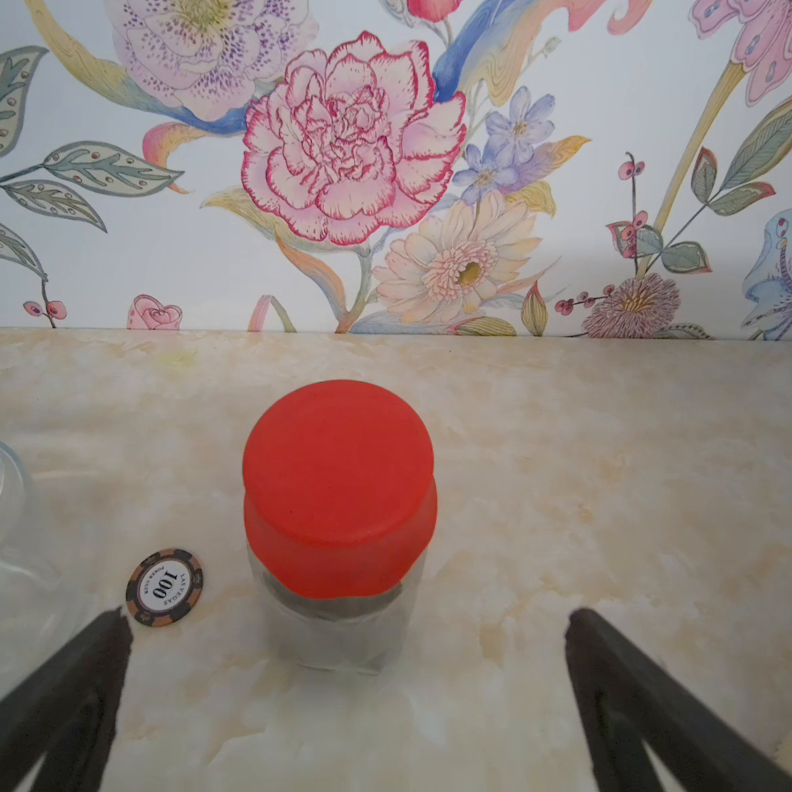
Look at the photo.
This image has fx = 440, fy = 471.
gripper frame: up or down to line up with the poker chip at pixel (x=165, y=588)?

Move down.

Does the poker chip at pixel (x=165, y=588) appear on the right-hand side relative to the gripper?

No.

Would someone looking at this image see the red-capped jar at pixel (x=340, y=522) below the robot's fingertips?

No.

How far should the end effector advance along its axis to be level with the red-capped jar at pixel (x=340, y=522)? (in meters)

The red-capped jar at pixel (x=340, y=522): 0.038 m.

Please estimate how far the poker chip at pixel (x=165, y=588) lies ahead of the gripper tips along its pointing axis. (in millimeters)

I'd say 108 mm.

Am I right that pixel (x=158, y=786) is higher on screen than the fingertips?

No.

